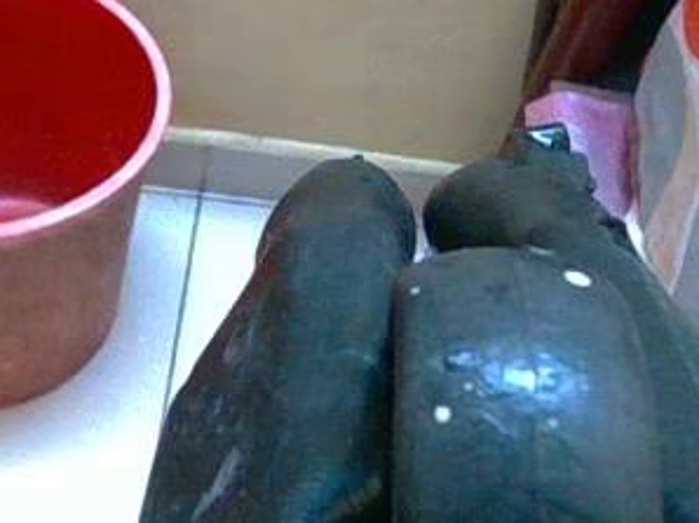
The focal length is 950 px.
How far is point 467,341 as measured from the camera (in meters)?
0.06

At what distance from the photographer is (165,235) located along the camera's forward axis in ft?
2.98

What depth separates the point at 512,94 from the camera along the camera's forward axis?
0.82m

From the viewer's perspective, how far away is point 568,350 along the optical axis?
61 millimetres

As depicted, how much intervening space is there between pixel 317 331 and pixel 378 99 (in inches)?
31.15

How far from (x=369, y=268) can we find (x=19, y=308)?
65.8cm

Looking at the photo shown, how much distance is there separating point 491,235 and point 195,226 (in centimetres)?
84.7

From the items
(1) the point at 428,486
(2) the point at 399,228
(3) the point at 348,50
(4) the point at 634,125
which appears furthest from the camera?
(3) the point at 348,50

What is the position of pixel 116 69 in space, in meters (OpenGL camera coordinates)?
(-0.179, 0.148, -0.723)

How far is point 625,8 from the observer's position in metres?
0.60

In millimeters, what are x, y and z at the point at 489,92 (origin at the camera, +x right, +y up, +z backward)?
(122, 148, -825)

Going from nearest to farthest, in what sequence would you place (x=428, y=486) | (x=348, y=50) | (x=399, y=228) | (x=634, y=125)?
(x=428, y=486) < (x=399, y=228) < (x=634, y=125) < (x=348, y=50)

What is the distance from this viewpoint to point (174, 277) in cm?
88.7

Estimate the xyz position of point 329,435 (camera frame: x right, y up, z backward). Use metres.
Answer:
(-0.001, -0.010, -0.060)

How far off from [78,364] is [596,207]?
30.35 inches

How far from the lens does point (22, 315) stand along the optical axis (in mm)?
697

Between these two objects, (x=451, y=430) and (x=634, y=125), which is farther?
(x=634, y=125)

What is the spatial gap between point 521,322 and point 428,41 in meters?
0.75

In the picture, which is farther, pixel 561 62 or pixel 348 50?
pixel 348 50

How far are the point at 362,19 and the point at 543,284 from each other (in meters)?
0.74

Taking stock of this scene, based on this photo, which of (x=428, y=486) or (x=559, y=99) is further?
(x=559, y=99)

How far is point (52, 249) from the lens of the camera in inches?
25.36

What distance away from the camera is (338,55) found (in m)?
0.80
